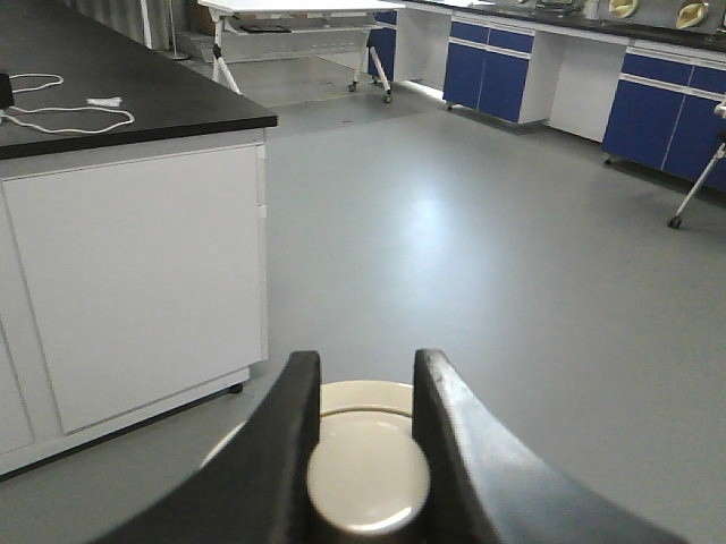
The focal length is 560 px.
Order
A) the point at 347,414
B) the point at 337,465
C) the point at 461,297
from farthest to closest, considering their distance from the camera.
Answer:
the point at 461,297 → the point at 347,414 → the point at 337,465

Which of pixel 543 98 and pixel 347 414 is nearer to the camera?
pixel 347 414

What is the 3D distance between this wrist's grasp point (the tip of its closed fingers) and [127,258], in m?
1.210

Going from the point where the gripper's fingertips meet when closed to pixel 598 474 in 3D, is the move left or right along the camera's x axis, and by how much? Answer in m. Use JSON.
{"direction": "right", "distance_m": 0.580}

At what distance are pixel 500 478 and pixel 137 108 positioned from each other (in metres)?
1.322

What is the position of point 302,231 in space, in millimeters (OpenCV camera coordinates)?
(-266, -88, 2511)

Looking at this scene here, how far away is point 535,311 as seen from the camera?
79.23 inches

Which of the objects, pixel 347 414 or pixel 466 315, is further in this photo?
pixel 466 315

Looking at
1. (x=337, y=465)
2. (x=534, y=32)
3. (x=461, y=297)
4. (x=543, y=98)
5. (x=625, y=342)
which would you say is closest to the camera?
(x=337, y=465)

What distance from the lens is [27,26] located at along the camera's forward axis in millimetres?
2123

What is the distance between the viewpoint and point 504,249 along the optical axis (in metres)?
2.435

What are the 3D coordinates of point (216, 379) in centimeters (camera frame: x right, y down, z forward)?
(-39.0, 34.4, 151.1)

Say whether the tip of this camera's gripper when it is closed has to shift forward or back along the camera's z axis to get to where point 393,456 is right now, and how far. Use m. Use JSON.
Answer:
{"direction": "back", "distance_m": 0.027}

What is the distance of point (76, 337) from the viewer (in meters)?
1.229

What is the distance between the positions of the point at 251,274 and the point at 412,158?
223.2 centimetres

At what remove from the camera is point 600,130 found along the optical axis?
3.816 metres

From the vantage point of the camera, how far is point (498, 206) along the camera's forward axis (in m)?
2.854

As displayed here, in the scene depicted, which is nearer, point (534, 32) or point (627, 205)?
point (627, 205)

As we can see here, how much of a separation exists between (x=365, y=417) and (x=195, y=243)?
124.6 centimetres

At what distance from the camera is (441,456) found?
0.299ft

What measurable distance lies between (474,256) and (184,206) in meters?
1.419

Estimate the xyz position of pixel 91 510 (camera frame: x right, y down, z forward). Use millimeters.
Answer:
(-594, 572, 1243)

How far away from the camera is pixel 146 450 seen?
1.393 m

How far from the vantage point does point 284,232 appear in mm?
2493

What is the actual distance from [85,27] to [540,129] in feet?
10.257

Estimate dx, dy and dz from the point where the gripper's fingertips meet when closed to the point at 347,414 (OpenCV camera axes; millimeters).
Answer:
(-3, 5, 0)
